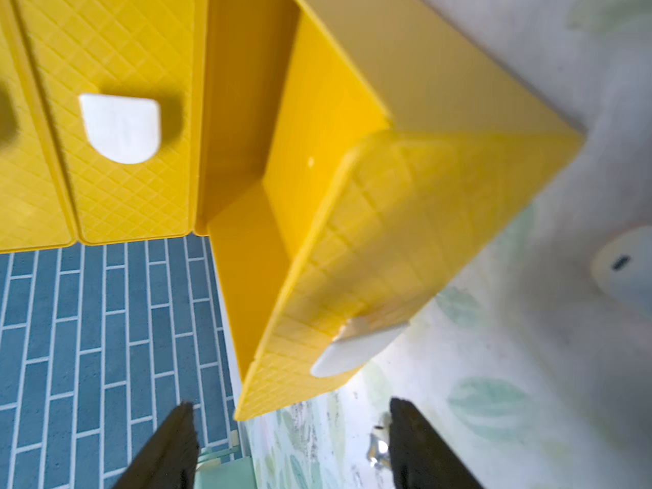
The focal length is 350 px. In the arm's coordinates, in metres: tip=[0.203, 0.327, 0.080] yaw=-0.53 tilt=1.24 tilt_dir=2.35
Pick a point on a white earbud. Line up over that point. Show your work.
White earbud: at (642, 267)
Spot straight below the gripper: (481, 363)
Gap right in the image ≈ 0.034 m
Gap up in the image ≈ 0.044 m
Image right, in the arm's axes = (cos(yaw), sin(yaw)) = (cos(-0.53), sin(-0.53)) = (0.863, -0.506)
Image up, in the arm's axes = (-sin(yaw), cos(yaw)) = (0.506, 0.863)
Move = gap right · image right + gap up · image up = 0.034 · (0.863, -0.506) + 0.044 · (0.506, 0.863) = (0.052, 0.021) m
New position = tip + move = (0.203, 0.327) + (0.052, 0.021) = (0.255, 0.348) m
Length of the move = √(0.052² + 0.021²) = 0.056 m
Lined up already (within 0.02 m)? 0.056 ≥ 0.02, so no
